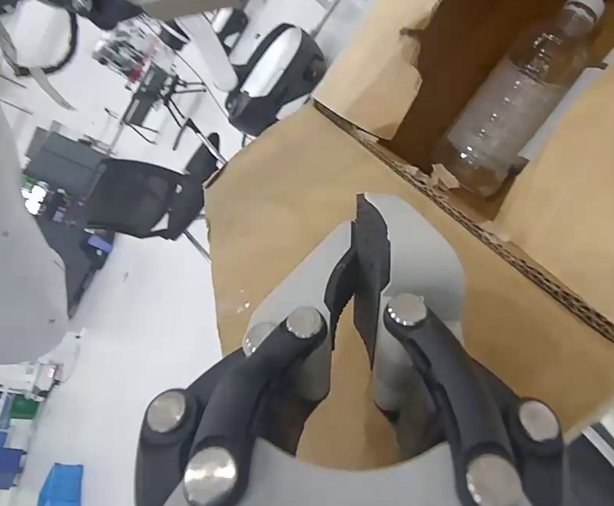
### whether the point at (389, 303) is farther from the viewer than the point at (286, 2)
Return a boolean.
False

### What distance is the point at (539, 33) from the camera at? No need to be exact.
That's 0.26 m.

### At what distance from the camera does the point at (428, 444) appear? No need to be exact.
I'd estimate 0.08 m.

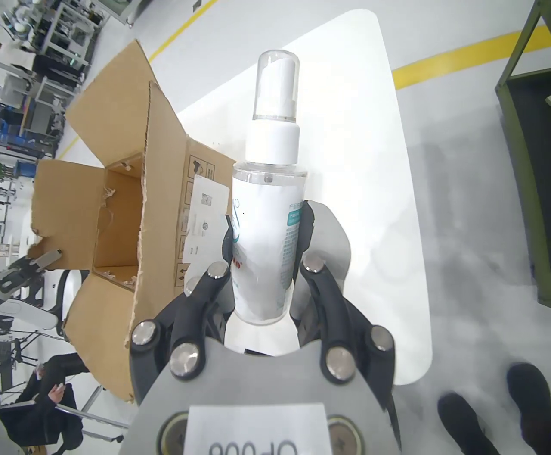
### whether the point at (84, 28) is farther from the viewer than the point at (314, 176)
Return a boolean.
True

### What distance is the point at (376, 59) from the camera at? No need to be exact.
That's 0.31 m.

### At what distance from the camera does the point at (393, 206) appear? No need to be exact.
I'd estimate 0.28 m.

